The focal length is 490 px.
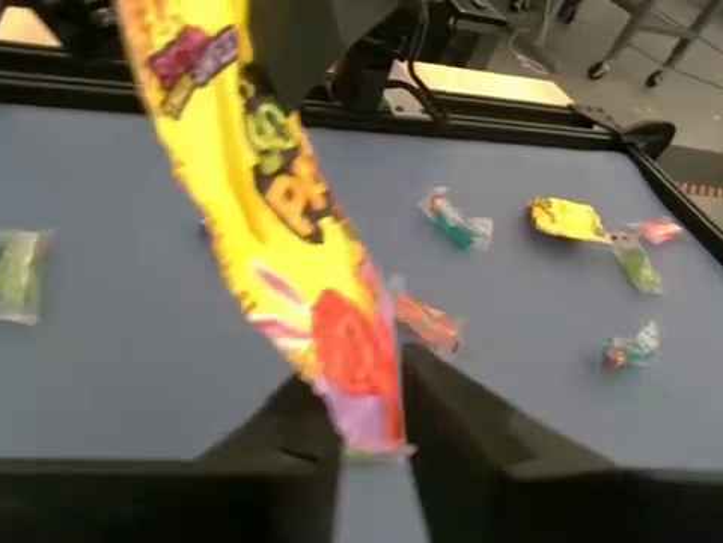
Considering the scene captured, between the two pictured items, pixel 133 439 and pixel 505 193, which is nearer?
pixel 133 439

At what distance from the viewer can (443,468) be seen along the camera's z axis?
0.075 m

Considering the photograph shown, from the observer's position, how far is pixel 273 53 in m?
0.096

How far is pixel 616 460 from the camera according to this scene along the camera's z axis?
0.330 metres

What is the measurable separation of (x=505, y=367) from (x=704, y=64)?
4.997 metres

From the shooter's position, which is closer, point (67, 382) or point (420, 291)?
point (67, 382)

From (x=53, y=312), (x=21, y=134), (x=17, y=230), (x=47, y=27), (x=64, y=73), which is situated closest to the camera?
(x=47, y=27)

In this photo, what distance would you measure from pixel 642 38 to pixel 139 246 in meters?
4.525

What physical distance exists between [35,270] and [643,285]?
493 millimetres

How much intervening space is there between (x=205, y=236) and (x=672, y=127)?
632 millimetres

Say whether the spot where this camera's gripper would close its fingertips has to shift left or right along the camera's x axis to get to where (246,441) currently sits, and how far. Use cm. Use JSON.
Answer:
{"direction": "left", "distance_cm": 1.8}

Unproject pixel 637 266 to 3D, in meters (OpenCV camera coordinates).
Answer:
(0.258, -0.005, 0.475)

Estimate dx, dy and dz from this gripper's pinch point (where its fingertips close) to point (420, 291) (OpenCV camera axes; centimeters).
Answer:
(4.2, -0.3, 27.3)

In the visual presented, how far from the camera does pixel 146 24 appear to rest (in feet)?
0.241

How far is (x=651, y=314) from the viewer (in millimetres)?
446

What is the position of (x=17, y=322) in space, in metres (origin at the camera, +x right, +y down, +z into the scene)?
(-0.201, 0.029, 0.270)

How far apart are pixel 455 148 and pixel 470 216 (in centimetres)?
11.2

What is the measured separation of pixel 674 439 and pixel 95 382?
0.384 m

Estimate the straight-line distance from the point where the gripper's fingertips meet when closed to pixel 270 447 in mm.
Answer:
52

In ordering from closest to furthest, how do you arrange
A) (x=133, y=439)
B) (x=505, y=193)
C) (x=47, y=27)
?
(x=47, y=27) < (x=133, y=439) < (x=505, y=193)

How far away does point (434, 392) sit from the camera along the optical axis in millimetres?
80

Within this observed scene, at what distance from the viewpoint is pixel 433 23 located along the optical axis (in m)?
2.088

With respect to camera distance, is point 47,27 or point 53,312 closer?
point 47,27

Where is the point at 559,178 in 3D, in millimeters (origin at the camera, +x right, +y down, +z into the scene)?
(220, -103, 561)

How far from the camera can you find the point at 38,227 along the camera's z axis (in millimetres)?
319

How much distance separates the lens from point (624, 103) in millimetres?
3245

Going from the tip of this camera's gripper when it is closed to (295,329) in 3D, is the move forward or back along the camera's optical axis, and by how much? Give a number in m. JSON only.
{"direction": "back", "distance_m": 0.033}
